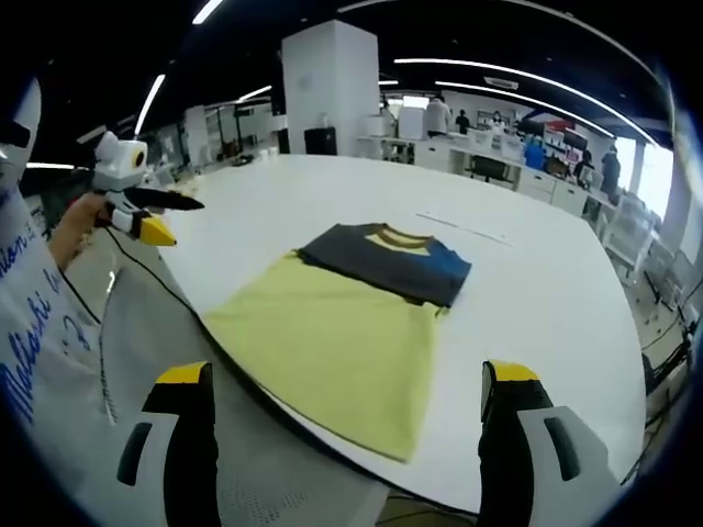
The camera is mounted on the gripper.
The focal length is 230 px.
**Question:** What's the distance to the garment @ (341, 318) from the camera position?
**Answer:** about 0.340 meters

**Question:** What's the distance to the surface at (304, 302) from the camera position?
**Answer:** about 0.370 meters

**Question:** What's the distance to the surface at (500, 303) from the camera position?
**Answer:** about 0.341 meters

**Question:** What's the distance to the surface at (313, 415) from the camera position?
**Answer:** about 0.222 meters

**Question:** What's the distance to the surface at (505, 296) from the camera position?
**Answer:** about 0.351 meters

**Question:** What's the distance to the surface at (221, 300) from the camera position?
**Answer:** about 0.381 meters

